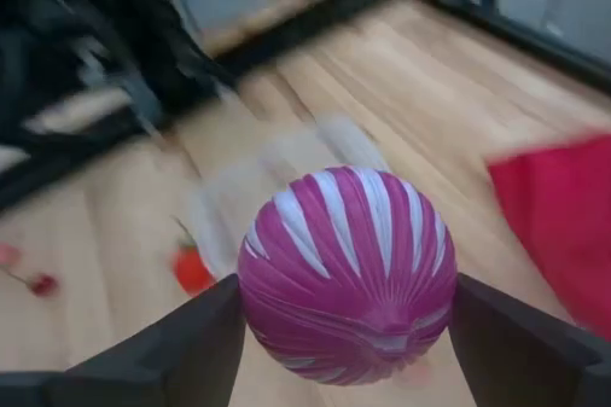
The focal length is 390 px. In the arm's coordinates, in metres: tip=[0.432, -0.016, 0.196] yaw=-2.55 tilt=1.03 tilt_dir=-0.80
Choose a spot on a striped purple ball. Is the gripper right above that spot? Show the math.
Striped purple ball: pixel (348, 275)
Where the gripper would land: (349, 285)
Gap right in the picture ≈ 0.004 m
Gap up in the picture ≈ -0.010 m (measured parallel to the ground, though from here the point appears above the landing spot)
Picture right, in the arm's axes = (cos(yaw), sin(yaw)) = (cos(-2.55), sin(-2.55)) = (-0.830, -0.558)
Picture up, in the arm's axes = (-sin(yaw), cos(yaw)) = (0.558, -0.830)
Move = gap right × picture right + gap up × picture up = 0.004 × (-0.830, -0.558) + (-0.010) × (0.558, -0.830) = (-0.009, 0.006) m
New position = tip + move = (0.432, -0.016) + (-0.009, 0.006) = (0.423, -0.010) m
Length of the move = √((-0.009)² + 0.006²) = 0.011 m
Lined up (within 0.02 m)? 0.011 < 0.02, so yes
